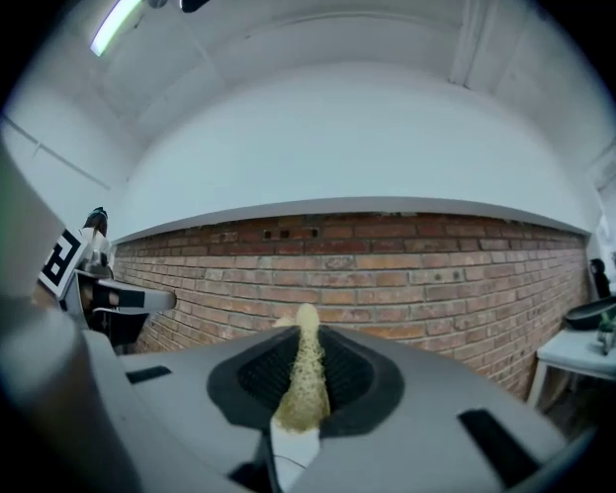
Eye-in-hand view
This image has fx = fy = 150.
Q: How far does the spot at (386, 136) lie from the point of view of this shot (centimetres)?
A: Close to 46.7 centimetres.
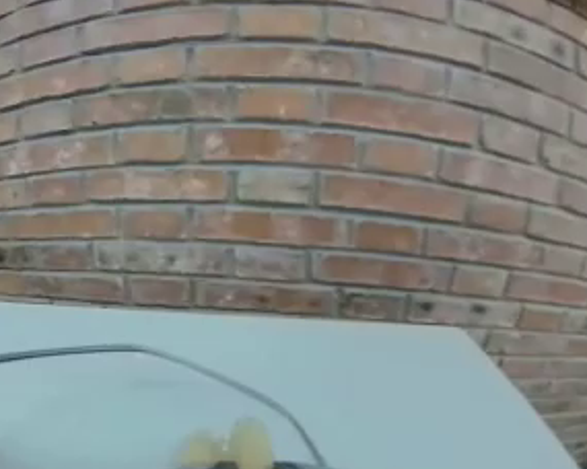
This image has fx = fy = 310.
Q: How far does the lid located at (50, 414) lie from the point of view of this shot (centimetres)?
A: Close to 19.8 centimetres.
